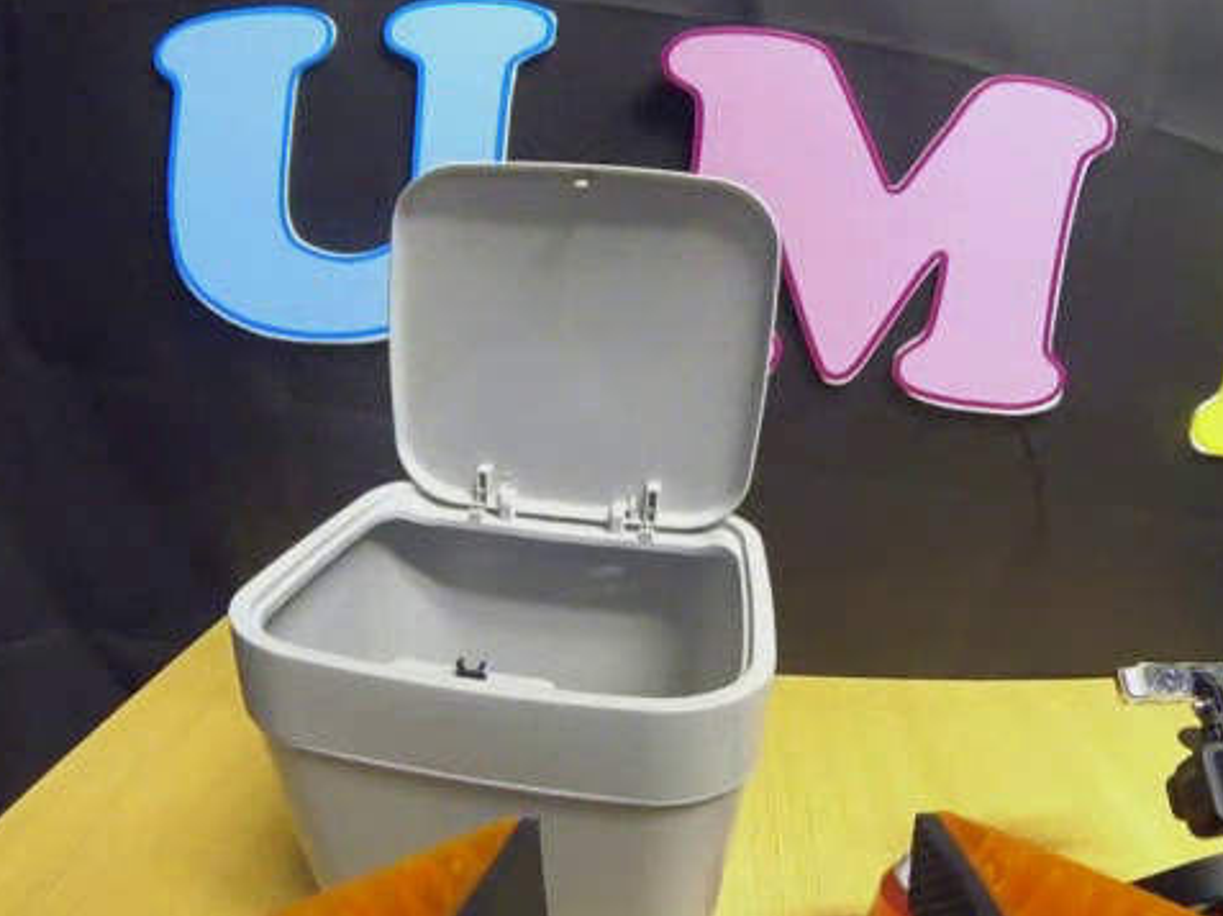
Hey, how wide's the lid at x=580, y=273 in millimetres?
194
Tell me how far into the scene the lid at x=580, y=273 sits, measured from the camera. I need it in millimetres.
385
